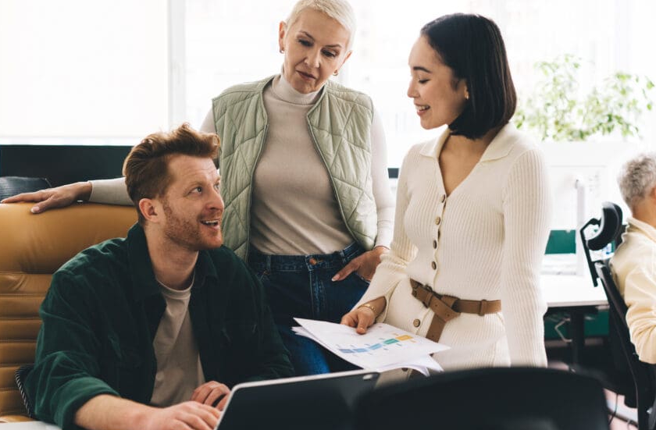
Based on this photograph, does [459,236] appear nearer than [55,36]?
Yes

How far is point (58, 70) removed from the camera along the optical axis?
4283 millimetres

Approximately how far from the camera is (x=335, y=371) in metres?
1.85

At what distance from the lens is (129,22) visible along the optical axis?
4350 mm

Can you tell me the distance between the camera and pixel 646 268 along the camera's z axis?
2255mm

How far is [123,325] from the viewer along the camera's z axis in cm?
151

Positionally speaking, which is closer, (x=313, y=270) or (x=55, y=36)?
(x=313, y=270)

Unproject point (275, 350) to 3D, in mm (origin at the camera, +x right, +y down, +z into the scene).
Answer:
(-118, 302, 1671)

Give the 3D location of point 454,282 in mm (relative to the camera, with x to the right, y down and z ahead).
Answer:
(261, 141, 1537)

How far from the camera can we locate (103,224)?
1.80 m

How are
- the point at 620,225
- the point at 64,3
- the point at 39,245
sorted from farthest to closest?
the point at 64,3 > the point at 620,225 > the point at 39,245

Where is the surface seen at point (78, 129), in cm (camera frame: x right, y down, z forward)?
(-145, -50, 433)

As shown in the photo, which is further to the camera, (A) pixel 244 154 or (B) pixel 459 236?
(A) pixel 244 154

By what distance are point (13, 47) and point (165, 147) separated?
3015 millimetres

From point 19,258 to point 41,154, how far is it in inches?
57.7

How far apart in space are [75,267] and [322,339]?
0.52 metres

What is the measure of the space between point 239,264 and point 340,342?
0.37 metres

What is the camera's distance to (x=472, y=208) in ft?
4.95

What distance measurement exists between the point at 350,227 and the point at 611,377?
1.37 meters

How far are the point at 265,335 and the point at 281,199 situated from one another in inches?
15.1

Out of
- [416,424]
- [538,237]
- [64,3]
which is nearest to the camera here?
[416,424]

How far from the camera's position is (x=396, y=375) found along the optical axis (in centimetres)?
163

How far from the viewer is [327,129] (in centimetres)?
194
